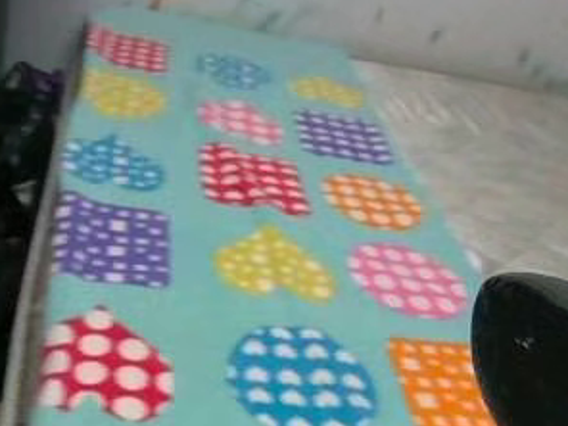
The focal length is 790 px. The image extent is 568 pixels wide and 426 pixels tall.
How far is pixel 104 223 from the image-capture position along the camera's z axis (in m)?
0.81

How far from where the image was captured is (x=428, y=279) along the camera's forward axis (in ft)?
2.94

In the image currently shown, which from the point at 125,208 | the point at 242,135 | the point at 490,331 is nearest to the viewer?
the point at 490,331

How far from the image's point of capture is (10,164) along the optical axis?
103.8 centimetres

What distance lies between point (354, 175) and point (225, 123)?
0.19m

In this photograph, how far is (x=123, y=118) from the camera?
1023 millimetres

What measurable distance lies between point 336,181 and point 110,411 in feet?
1.75

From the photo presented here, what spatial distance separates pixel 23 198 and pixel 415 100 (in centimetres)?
72.0

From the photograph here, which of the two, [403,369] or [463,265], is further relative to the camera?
[463,265]

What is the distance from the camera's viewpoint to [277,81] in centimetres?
129.7

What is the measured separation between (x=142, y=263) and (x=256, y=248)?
13.6 centimetres

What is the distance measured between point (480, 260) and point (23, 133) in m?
0.62

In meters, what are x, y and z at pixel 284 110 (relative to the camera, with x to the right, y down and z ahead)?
(-0.001, -0.155, 1.201)

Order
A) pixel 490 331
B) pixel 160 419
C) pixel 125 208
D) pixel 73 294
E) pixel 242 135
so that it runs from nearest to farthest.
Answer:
pixel 490 331, pixel 160 419, pixel 73 294, pixel 125 208, pixel 242 135

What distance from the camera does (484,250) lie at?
99.3 cm

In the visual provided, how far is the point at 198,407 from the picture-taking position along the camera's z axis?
624 millimetres

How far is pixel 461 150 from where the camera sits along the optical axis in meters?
1.27

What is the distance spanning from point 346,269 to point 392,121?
0.50 meters

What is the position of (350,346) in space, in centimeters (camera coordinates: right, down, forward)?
(6.1, 12.7, 74.9)

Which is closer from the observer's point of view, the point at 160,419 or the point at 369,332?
the point at 160,419

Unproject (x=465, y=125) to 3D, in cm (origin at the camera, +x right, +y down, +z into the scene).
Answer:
(30.2, -14.6, 137.2)

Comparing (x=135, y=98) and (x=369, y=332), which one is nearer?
(x=369, y=332)

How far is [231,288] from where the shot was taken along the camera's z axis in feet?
2.54
